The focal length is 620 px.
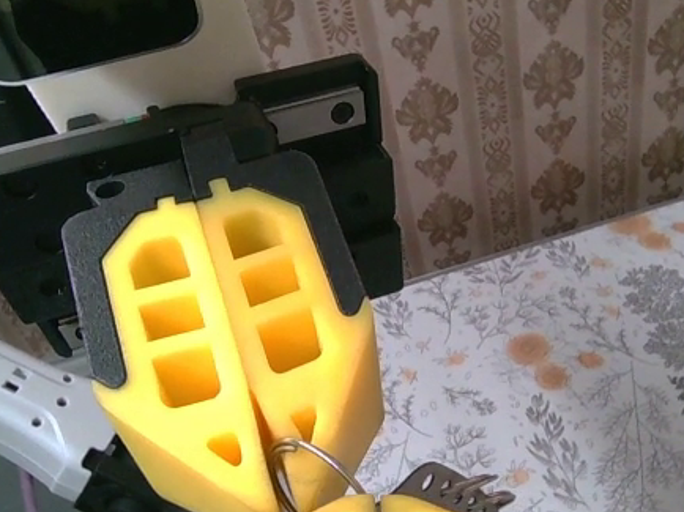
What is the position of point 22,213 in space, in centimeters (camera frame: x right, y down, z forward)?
(-7.0, -0.9, 13.8)

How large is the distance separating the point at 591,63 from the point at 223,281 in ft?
2.133

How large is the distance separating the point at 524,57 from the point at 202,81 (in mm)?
562

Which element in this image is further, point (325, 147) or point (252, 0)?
point (252, 0)

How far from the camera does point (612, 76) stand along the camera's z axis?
2.194 ft

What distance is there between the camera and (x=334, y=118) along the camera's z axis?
0.158m

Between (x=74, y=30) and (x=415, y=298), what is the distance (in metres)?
0.566

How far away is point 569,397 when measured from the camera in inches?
19.81

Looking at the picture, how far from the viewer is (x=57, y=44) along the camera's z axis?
112 millimetres

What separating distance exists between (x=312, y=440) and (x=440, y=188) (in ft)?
2.062

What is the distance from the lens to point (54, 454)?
36.1 centimetres

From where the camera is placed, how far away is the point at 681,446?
441 millimetres

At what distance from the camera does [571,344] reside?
550 millimetres

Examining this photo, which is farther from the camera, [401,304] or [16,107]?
[401,304]

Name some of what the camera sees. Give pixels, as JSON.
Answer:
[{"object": "keyring", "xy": [315, 456]}]

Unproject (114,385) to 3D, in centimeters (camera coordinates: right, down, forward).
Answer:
(-3.9, 2.2, 10.5)

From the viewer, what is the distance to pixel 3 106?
204 mm

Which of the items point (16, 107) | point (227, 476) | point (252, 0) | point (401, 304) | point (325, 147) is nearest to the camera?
point (227, 476)
